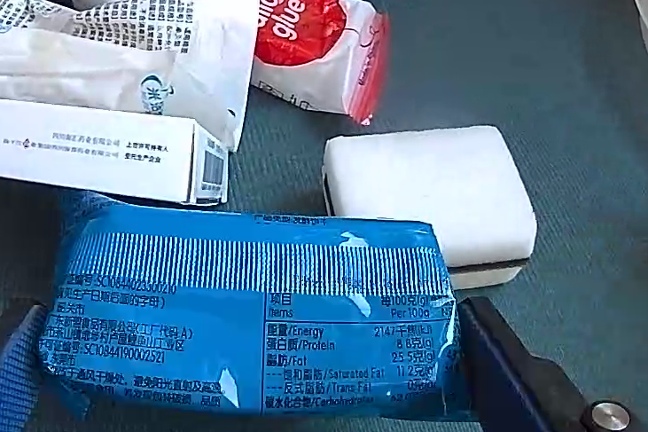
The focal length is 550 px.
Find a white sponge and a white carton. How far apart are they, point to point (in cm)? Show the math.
White sponge: at (430, 194), depth: about 15.3 cm
White carton: at (40, 145), depth: about 12.8 cm
Difference in the image plane: about 10.5 cm
Depth difference = 15.3 - 12.8 = 2.5 cm
Distance = sqrt(difference in the image plane^2 + depth difference^2) = sqrt(10.5^2 + 2.5^2) = 10.8 cm
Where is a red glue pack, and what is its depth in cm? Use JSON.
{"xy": [315, 43], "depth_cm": 20.6}
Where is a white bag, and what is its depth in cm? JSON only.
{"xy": [111, 51], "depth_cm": 17.6}
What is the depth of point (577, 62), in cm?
24.0
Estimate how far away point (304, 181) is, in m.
0.191
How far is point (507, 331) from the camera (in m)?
0.096
